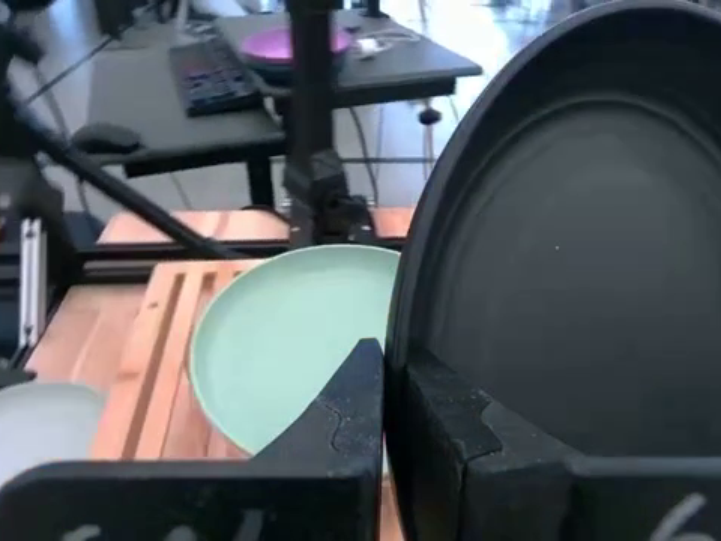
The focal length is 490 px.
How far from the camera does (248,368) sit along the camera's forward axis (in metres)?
0.315

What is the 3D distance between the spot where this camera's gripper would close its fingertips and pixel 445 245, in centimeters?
3.5

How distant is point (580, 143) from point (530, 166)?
0.063 feet

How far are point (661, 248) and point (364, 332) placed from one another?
21.8 cm

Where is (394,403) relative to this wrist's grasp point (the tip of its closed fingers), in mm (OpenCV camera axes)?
(0, 7, -12)

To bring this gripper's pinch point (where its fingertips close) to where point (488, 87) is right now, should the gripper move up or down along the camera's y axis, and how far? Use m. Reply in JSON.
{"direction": "up", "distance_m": 0.062}

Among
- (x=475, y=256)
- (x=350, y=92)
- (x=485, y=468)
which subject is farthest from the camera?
(x=350, y=92)

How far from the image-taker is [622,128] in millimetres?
152

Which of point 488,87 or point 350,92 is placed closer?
point 488,87

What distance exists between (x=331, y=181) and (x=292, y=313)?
26.9cm

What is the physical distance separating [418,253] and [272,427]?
203 millimetres

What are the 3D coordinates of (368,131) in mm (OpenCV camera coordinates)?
(49, -869, 3056)

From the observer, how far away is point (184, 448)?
0.293 meters

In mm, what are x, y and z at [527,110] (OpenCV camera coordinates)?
(46, -44, 136)

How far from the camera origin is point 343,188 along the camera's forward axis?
23.63 inches

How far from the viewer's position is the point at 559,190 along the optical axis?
0.143 meters

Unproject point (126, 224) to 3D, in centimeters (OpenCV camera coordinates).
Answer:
(-37.9, -7.4, 77.6)

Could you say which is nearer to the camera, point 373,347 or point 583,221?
point 373,347

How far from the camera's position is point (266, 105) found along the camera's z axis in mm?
991

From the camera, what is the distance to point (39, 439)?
18.44 inches

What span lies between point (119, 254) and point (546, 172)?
0.674 meters

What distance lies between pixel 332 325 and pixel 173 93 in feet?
2.913

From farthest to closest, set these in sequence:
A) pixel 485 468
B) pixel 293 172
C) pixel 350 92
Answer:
1. pixel 350 92
2. pixel 293 172
3. pixel 485 468

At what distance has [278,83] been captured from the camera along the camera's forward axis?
863mm

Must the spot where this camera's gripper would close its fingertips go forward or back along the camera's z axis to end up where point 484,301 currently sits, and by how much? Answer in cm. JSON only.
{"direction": "forward", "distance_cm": 2.5}

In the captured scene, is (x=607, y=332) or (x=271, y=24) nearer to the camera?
(x=607, y=332)

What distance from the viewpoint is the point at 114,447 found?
29.2 centimetres
